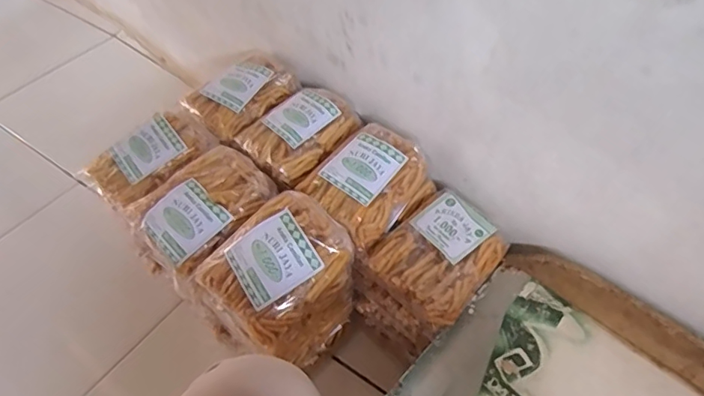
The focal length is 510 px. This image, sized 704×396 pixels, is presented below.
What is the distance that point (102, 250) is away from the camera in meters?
1.204

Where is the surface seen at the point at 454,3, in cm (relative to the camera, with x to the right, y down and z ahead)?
(11.8, -22.5, 59.3)

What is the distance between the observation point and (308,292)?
2.105 ft

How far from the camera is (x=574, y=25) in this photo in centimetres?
50.5

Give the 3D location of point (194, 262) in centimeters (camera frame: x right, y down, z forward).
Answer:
(-21.0, 8.5, 68.1)

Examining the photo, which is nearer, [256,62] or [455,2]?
[455,2]

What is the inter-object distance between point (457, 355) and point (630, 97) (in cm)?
36.3

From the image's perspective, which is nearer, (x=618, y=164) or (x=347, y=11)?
(x=618, y=164)

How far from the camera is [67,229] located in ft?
3.611

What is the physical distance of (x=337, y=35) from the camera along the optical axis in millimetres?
784

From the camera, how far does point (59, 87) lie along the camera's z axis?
1329mm

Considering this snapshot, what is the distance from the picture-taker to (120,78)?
1.360m

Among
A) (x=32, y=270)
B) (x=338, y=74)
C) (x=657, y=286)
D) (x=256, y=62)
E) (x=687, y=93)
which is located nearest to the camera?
(x=687, y=93)

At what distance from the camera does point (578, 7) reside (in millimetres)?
492

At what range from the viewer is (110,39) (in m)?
1.354

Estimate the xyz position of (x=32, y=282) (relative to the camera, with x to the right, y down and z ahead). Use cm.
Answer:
(-68.4, 18.1, 109.6)

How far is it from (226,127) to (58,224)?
0.500 meters

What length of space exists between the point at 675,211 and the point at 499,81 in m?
0.236

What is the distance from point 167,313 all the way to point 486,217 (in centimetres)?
56.7

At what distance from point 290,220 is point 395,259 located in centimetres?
16.1

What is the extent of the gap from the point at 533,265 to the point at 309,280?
0.314 m

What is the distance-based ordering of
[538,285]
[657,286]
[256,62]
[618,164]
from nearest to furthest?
1. [618,164]
2. [657,286]
3. [538,285]
4. [256,62]

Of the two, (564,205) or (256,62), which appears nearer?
(564,205)
